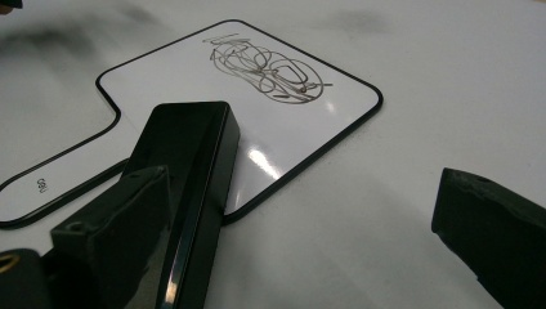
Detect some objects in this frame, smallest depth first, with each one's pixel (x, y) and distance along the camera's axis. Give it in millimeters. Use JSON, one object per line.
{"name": "black whiteboard eraser", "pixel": [197, 143], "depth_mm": 145}
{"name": "small whiteboard", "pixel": [290, 106], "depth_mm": 206}

